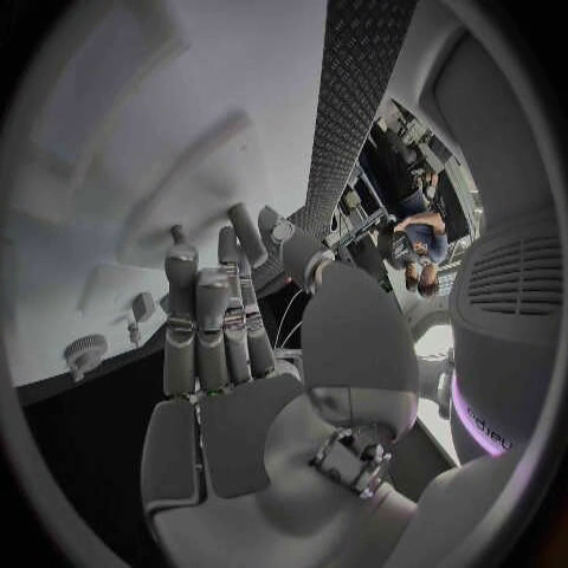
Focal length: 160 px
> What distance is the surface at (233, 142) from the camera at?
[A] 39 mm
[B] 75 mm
[B] 75 mm
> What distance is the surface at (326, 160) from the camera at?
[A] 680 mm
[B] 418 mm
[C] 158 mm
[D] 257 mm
[C] 158 mm
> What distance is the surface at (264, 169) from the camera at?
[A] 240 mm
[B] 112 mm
[B] 112 mm
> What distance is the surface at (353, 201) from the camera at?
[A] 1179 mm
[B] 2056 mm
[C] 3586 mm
[A] 1179 mm
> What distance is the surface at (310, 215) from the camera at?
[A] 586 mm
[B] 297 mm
[B] 297 mm
